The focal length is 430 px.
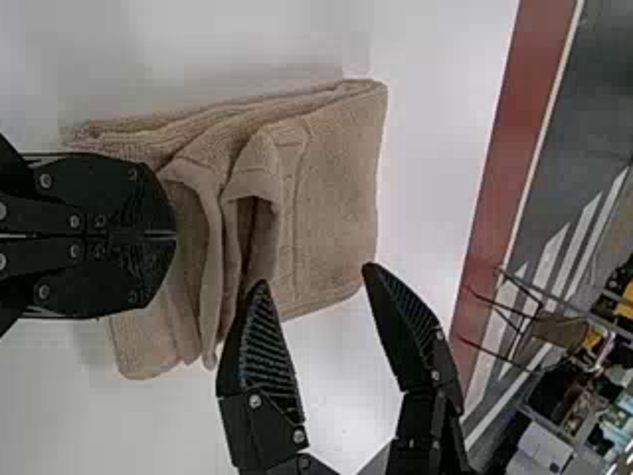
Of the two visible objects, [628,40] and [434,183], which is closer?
[434,183]

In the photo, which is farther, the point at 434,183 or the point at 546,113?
the point at 546,113

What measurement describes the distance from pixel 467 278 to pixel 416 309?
313.2cm

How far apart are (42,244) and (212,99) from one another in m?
0.161

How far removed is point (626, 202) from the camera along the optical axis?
6327mm

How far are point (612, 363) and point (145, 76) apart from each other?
10.261 meters

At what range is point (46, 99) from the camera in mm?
198

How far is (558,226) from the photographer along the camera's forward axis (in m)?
4.322

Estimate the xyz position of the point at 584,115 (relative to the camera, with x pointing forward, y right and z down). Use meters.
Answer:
(3.467, 2.197, -0.998)

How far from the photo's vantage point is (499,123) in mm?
2522

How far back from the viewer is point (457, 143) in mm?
481

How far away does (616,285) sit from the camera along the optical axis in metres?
8.137

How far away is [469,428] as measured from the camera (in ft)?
17.889

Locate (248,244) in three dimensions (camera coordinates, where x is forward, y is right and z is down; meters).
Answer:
(0.260, -0.041, 0.004)

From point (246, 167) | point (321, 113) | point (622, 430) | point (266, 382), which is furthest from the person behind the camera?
point (622, 430)

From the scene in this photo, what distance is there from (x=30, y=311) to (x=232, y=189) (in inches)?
4.30

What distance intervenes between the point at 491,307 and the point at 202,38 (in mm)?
4061

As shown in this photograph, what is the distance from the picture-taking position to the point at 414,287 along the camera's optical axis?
22.30 inches

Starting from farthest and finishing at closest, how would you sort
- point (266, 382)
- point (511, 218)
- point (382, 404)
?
point (511, 218) > point (382, 404) > point (266, 382)

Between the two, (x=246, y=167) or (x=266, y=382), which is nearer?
(x=266, y=382)

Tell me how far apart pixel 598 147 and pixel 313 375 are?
185.44 inches

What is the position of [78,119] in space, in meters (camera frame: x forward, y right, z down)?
(0.211, -0.118, -0.058)

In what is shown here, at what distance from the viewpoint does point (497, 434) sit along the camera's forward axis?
23.567ft
